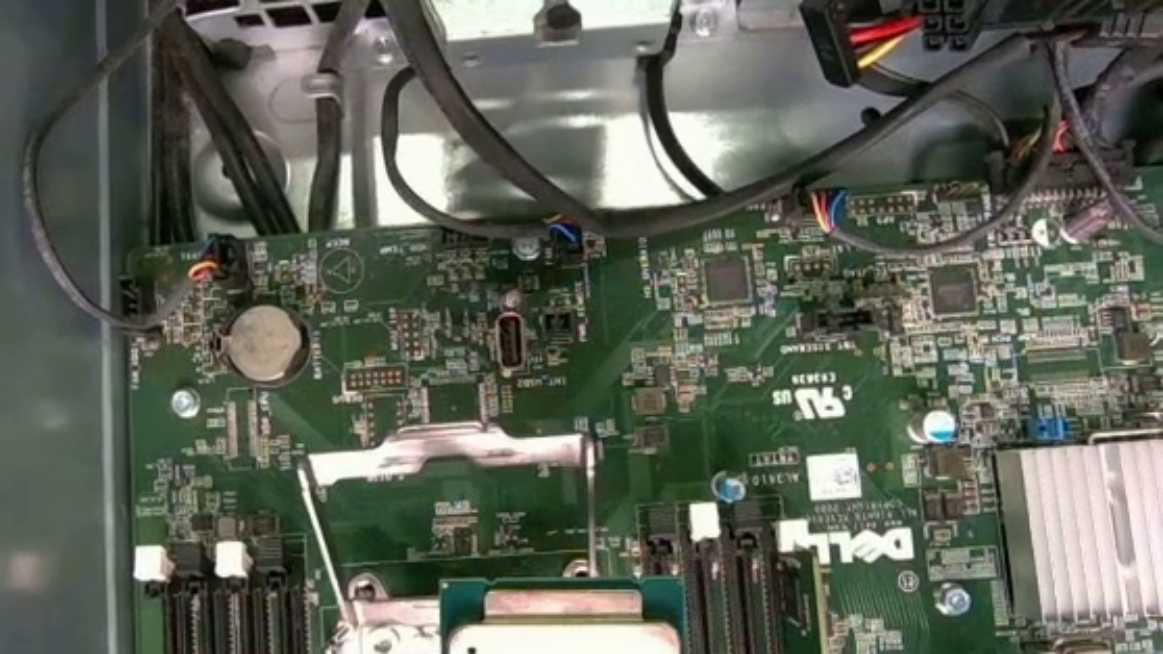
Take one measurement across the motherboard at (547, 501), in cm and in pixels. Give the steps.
Physical size ≈ 25.7 cm
Opposite edges: (135, 514), (1147, 484)
Size in pixels = sqrt((1147 - 135)^2 + (514 - 484)^2) = 1012 px
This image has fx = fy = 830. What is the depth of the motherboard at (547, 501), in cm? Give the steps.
Depth = focal length * physical size / size in pixels = 830 * 25.7 / 1012 = 21.1 cm
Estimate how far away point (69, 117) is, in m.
0.208
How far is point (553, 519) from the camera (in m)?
0.214
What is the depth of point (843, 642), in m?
0.208
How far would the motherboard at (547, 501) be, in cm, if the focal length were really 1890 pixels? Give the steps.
Depth = focal length * physical size / size in pixels = 1890 * 25.7 / 1012 = 48.0 cm
